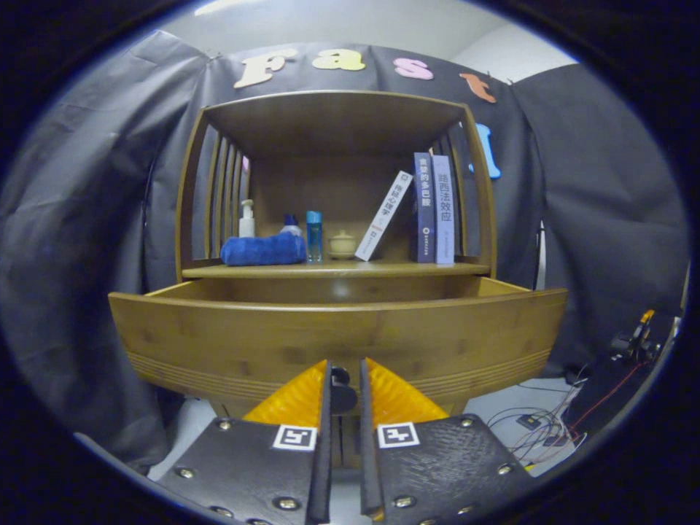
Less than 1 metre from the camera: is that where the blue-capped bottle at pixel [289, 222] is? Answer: Yes.
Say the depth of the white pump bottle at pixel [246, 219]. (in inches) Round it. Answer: 23 inches.
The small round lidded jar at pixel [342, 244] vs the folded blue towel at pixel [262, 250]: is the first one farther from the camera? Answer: Yes.
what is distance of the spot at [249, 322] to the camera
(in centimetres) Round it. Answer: 18 centimetres.
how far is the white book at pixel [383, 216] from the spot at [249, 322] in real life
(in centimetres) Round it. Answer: 43 centimetres.
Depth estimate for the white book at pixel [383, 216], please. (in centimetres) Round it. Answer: 54 centimetres.
